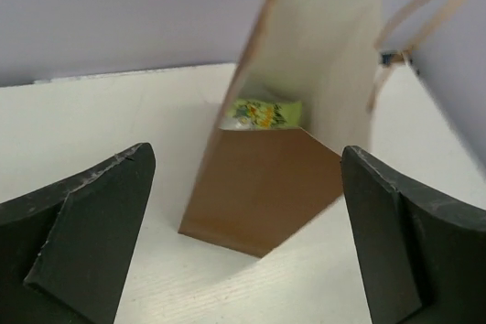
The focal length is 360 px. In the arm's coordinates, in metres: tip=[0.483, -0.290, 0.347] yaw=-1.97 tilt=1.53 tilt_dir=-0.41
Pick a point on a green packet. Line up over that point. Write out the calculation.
Green packet: at (248, 113)
Where the gripper would land: (176, 295)
Gap right in the picture: about 0.057 m
Gap up in the picture: about 0.200 m
Picture right, in the arm's axes = (cos(yaw), sin(yaw)) = (cos(-1.97), sin(-1.97)) = (-0.389, -0.921)
Picture up, in the arm's axes = (-sin(yaw), cos(yaw)) = (0.921, -0.389)
Move = gap right * picture right + gap up * picture up = 0.057 * (-0.389, -0.921) + 0.200 * (0.921, -0.389) = (0.162, -0.130) m
Goal = tip + move = (0.483, -0.290) + (0.162, -0.130) = (0.645, -0.420) m
Length of the move = sqrt(0.162^2 + (-0.130)^2) = 0.208 m
Already lined up (within 0.02 m)? 0.208 >= 0.02, so no
